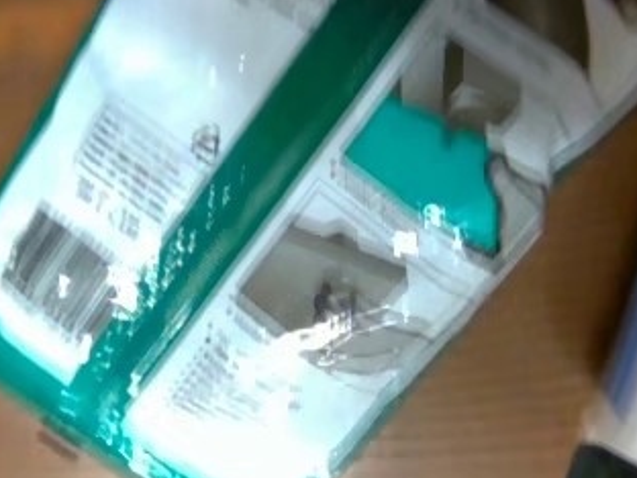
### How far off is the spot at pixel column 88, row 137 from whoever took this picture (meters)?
0.178 m

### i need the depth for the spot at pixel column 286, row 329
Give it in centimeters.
18.5 cm

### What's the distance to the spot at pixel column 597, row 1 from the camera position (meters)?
0.163 m

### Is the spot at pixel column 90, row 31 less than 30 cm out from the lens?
yes

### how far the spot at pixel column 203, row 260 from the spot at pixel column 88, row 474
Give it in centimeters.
9.8 cm

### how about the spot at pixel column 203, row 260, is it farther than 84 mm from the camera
yes

